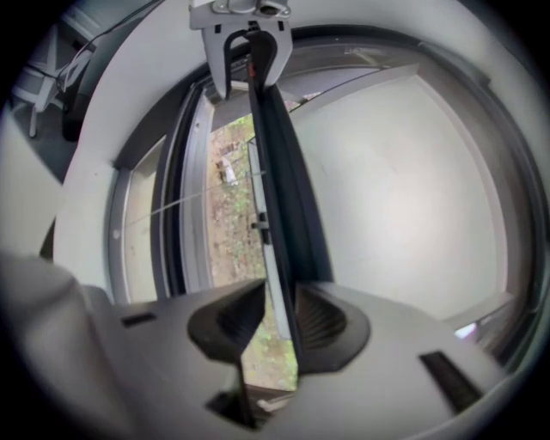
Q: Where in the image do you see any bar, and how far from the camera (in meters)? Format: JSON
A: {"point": [279, 216], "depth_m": 0.12}
